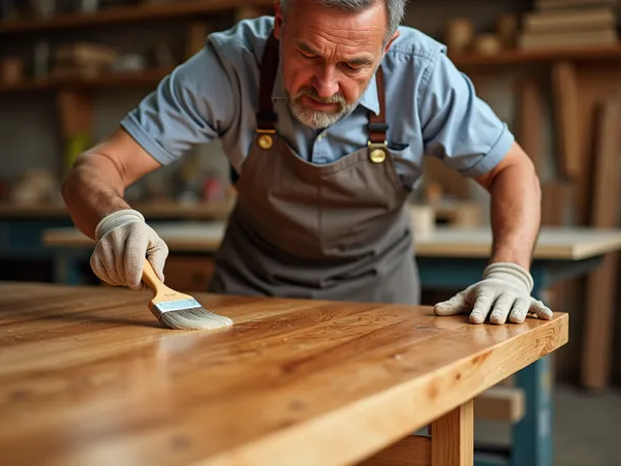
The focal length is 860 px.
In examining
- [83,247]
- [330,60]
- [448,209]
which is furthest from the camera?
[448,209]

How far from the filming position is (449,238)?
10.4 feet

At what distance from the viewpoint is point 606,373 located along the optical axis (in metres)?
4.57

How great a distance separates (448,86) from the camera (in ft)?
5.91

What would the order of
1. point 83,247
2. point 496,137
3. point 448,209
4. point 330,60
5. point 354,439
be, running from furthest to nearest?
1. point 448,209
2. point 83,247
3. point 496,137
4. point 330,60
5. point 354,439

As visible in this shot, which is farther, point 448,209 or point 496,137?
point 448,209

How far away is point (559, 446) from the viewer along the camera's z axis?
347cm

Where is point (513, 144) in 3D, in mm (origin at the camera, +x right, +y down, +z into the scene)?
(438, -192, 1843)

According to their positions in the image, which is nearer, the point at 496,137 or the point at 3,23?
the point at 496,137

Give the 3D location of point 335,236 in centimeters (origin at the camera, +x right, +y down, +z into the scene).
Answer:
(6, 1, 197)

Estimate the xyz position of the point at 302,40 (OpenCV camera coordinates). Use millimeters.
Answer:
(-15, -342, 1525)

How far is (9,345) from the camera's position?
44.7 inches

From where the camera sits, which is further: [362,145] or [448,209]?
[448,209]

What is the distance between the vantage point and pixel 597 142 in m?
4.64

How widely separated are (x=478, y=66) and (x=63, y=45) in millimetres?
3104

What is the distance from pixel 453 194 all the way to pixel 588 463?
81.2 inches

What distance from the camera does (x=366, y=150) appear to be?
71.4 inches

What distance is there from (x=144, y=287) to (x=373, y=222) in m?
0.69

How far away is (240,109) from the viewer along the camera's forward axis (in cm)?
187

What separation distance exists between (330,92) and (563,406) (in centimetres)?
312

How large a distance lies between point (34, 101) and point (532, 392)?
4.88 meters

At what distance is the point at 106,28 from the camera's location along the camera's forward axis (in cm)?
609

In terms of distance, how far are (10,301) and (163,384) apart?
834 mm
